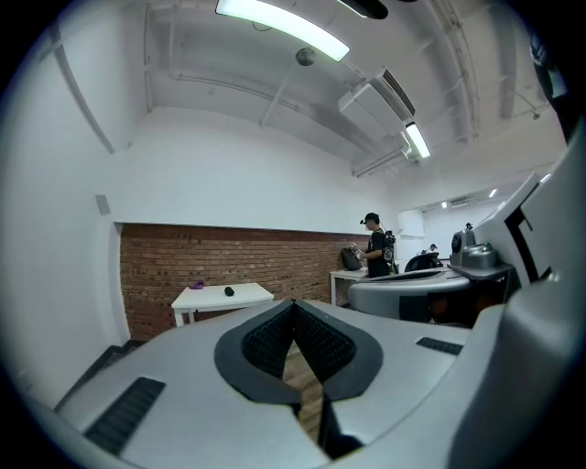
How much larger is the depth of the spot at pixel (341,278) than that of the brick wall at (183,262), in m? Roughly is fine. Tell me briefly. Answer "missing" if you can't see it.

1.0 m, approximately.

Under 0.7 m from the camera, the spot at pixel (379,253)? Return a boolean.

false

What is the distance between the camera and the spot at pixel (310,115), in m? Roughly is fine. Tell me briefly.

Depth: 1.8 m.

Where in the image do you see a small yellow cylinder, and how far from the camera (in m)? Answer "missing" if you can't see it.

missing

